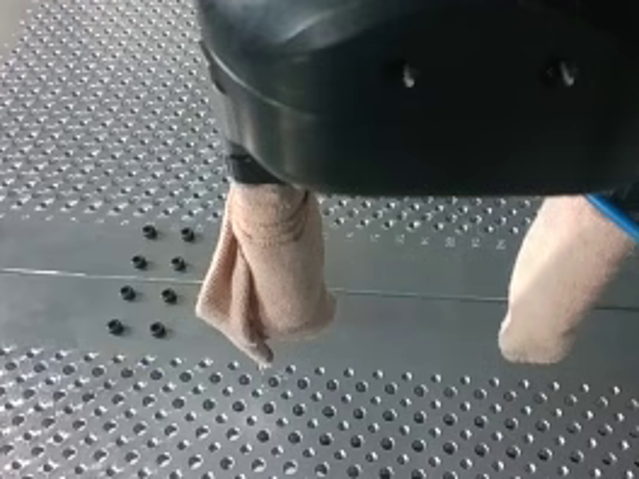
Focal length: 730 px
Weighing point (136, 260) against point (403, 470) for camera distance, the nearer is point (403, 470).
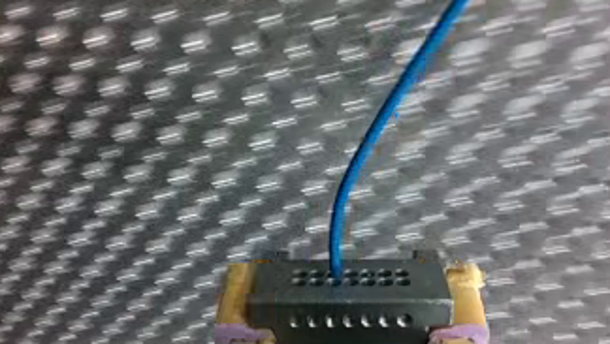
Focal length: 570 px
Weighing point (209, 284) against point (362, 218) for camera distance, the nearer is point (362, 218).
